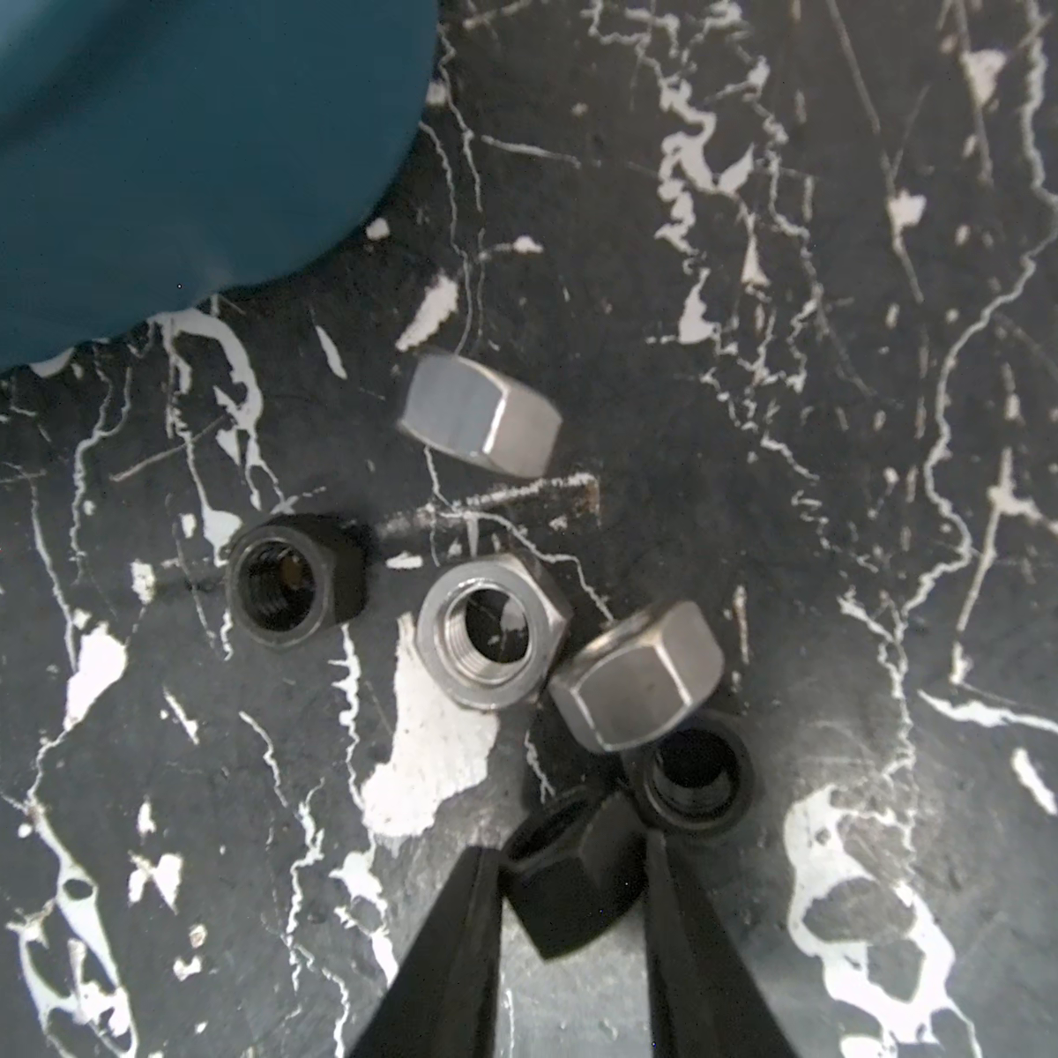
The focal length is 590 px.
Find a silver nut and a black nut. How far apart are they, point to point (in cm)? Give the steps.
Silver nut: at (631, 685), depth ≈ 8.6 cm
Black nut: at (578, 846), depth ≈ 8.7 cm
Gap across the image ≈ 2.3 cm
Depth gap = 8.7 − 8.6 = 0.1 cm
Total distance = √(gap across the image² + depth gap²) = √(2.3² + 0.1²) = 2.3 cm
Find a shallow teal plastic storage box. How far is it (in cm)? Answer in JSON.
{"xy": [26, 170], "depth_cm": 5.9}
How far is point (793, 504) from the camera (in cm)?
10.1
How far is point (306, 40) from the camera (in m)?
0.07
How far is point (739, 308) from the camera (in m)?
0.10
